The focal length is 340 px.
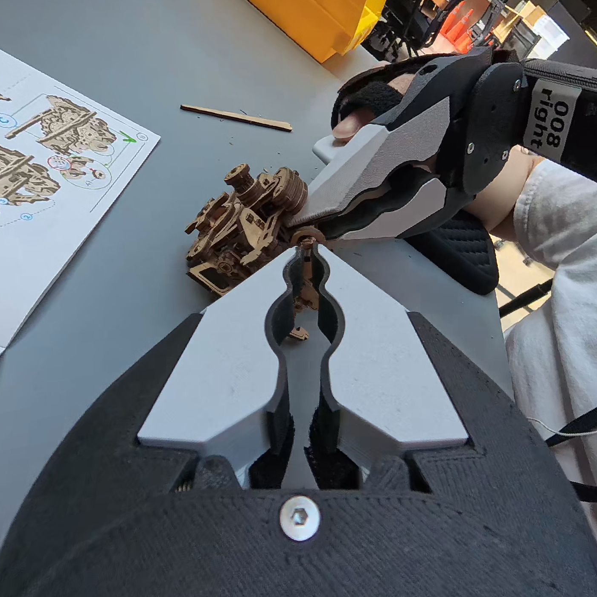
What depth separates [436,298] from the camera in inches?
12.02

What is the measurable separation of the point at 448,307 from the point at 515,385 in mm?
94

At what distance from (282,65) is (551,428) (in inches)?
17.21

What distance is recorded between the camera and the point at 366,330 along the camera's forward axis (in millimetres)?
90

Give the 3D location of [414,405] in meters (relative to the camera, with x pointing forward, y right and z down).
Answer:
(0.071, 0.024, 0.022)

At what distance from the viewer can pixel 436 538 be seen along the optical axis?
0.049 meters

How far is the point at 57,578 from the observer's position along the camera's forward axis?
1.89 inches

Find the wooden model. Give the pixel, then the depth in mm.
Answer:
[242, 224], 147 mm

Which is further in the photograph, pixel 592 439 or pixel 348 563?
pixel 592 439

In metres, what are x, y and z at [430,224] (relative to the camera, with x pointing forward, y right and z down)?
(0.208, 0.083, -0.047)

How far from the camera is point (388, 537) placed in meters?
0.050

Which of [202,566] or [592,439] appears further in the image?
[592,439]

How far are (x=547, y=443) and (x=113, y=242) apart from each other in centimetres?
32.1

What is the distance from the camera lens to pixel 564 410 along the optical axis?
0.272m

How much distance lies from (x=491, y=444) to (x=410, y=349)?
2.6 cm

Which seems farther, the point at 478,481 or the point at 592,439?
the point at 592,439

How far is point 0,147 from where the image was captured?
0.534 ft

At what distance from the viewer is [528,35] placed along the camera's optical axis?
2.798 metres
